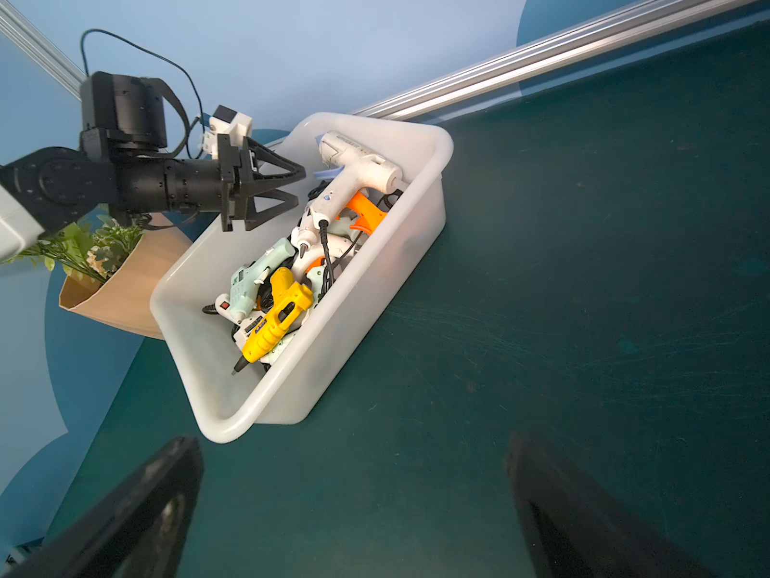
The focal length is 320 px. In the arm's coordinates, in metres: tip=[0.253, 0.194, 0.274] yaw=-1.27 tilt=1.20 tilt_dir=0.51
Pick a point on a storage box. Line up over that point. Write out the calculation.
Storage box: pixel (359, 324)
Where the gripper would land: (494, 523)
Offset right in the picture ≈ -0.101 m
Offset up in the picture ≈ 0.183 m
Picture right, in the arm's axes = (cos(yaw), sin(yaw)) = (cos(-1.27), sin(-1.27)) = (0.296, -0.955)
Picture up, in the arm's axes = (-sin(yaw), cos(yaw)) = (0.955, 0.296)
Move = offset right × picture right + offset up × picture up = -0.101 × (0.296, -0.955) + 0.183 × (0.955, 0.296) = (0.145, 0.151) m
Goal = tip + move = (0.253, 0.194) + (0.145, 0.151) = (0.398, 0.345) m
Length of the move = √(0.145² + 0.151²) = 0.209 m
Lined up before moving (within 0.02 m)? 0.209 ≥ 0.02, so no
